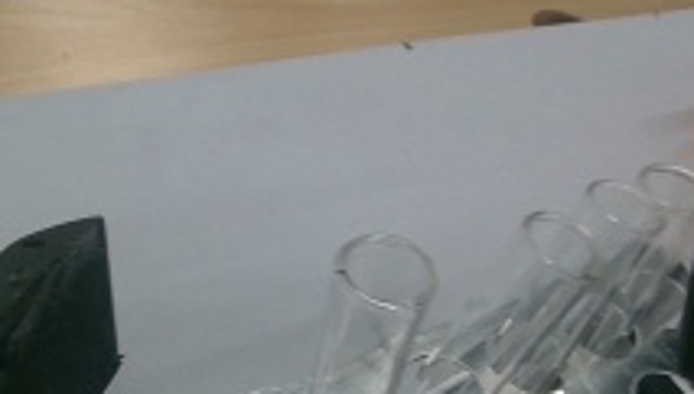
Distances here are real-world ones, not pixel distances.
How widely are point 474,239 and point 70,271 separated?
220 millimetres

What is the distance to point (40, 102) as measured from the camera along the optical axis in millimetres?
279

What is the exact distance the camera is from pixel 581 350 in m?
0.157

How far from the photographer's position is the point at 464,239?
0.923ft

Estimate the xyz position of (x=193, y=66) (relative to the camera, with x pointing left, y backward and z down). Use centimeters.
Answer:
(7.5, -35.0, -6.3)

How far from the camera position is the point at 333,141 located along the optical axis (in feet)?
0.998

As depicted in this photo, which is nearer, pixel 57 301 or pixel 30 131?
pixel 57 301

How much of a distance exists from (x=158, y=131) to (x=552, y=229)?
0.166m

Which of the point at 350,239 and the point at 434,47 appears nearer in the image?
the point at 350,239

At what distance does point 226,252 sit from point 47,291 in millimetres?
174

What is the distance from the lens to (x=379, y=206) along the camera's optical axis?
11.13 inches

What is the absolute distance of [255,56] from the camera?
0.368m

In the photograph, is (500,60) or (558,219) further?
(500,60)

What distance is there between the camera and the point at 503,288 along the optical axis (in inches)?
10.54

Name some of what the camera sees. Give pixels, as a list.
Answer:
- clear glass tube [373,343]

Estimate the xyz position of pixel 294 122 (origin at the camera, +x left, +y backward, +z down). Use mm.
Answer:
(23, -307, -32)

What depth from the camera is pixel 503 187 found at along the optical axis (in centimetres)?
31.1

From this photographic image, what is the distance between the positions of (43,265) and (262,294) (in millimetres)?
164
